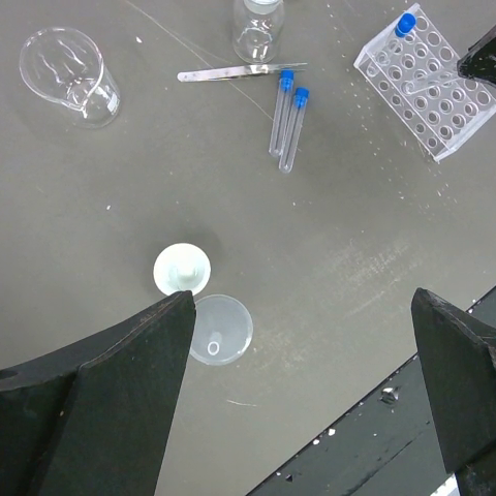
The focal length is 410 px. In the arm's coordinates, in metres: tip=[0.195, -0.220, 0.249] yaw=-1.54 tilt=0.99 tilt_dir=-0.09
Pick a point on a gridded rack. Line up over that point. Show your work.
Gridded rack: at (409, 69)
Spot straight below the gripper: (258, 297)
Offset right in the image ≈ 0.155 m
Offset up in the image ≈ 0.236 m
Image right, in the arm's axes = (cos(yaw), sin(yaw)) = (cos(-1.54), sin(-1.54)) = (0.031, -1.000)
Image up, in the arm's axes = (-sin(yaw), cos(yaw)) = (1.000, 0.031)
Move = offset right * image right + offset up * image up = 0.155 * (0.031, -1.000) + 0.236 * (1.000, 0.031) = (0.241, -0.148) m
New position = tip + move = (0.195, -0.220) + (0.241, -0.148) = (0.436, -0.368) m
Length of the move = sqrt(0.241^2 + (-0.148)^2) = 0.283 m
Lined up to begin with (within 0.02 m)? 0.283 >= 0.02, so no
